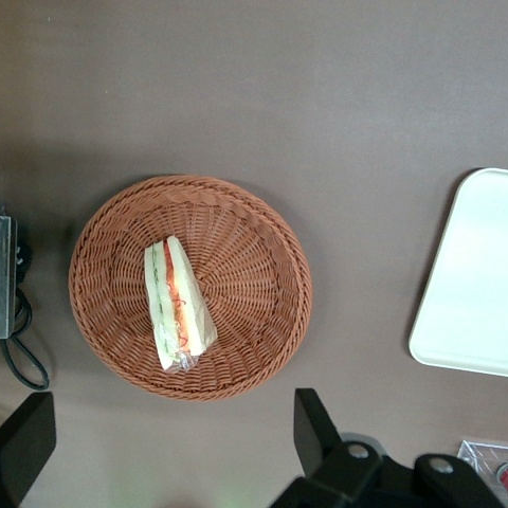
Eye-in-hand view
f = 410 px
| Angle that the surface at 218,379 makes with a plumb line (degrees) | 38 deg |
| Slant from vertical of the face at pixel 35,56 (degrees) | 90 deg |
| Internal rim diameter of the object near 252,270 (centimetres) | 27.5 cm |
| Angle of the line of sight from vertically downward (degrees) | 18 deg |
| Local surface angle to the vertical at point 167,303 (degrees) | 51 deg |
